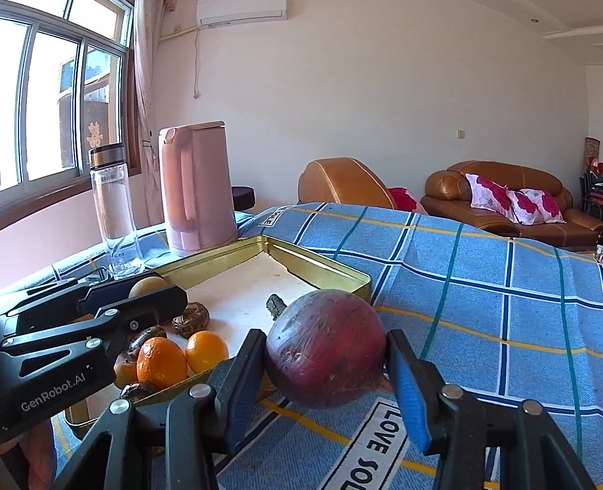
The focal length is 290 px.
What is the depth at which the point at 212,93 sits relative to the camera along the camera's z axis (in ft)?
7.187

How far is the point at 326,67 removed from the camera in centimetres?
216.1

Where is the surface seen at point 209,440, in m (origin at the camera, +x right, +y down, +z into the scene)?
(-0.025, 0.050, 0.058)

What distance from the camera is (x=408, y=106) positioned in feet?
7.522

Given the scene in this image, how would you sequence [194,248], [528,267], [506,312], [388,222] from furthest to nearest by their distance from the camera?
[194,248]
[388,222]
[528,267]
[506,312]

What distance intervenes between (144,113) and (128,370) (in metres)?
2.339

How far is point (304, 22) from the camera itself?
1982 millimetres

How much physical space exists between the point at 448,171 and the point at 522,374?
2560mm

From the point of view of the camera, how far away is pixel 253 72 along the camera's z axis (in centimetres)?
214.8

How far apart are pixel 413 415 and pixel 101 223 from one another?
1.564 feet

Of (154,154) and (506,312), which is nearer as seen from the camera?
(506,312)

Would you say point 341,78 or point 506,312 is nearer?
point 506,312

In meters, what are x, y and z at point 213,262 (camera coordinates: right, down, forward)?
(-0.113, 0.022, 0.355)

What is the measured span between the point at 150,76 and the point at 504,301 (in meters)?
2.558

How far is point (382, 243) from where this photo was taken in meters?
0.386

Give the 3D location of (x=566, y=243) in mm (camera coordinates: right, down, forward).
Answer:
(2327, -58, 1701)

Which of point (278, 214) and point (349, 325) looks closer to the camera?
point (349, 325)

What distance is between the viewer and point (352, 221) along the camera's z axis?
43.5 centimetres

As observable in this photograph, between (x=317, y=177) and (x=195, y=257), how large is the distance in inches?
50.61

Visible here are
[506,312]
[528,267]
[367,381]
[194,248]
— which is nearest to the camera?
[367,381]

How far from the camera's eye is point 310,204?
0.502 meters

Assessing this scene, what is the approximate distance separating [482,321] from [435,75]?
9.205 feet

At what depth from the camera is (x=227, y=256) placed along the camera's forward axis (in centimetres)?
36.7
